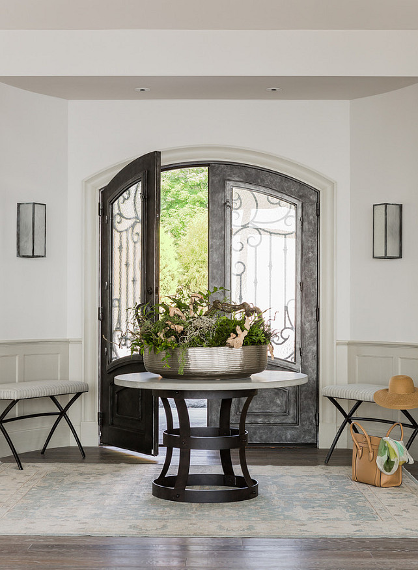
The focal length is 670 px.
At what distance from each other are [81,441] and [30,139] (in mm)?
2662

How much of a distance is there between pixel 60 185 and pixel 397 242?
2.95m

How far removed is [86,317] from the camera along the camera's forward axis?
596 centimetres

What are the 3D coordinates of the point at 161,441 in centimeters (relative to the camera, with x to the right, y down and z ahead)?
(-45, 146, 629)

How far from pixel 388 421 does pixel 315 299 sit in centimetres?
132

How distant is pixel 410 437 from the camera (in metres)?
5.12

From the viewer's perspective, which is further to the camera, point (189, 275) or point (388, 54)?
point (189, 275)

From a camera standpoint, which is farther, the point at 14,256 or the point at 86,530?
the point at 14,256

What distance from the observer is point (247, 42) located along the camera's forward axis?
17.4ft

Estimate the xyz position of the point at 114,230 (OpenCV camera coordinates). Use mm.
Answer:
(-816, -474, 5824)

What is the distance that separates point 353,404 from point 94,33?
12.4 feet

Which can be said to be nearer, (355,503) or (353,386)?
(355,503)

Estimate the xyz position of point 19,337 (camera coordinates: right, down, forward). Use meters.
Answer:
(-1.61, 0.45, 5.71)

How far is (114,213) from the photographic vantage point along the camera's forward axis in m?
5.84

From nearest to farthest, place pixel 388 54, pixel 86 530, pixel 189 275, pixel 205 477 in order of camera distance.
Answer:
pixel 86 530, pixel 205 477, pixel 388 54, pixel 189 275

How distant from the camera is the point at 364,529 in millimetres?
3611

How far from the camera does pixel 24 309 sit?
5.73 meters

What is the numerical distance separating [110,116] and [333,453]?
138 inches

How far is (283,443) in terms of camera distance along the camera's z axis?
5922 mm

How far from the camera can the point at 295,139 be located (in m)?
5.93

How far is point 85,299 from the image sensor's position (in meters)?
5.95

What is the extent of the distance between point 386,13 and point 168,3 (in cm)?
159

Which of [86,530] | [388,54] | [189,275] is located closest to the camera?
[86,530]
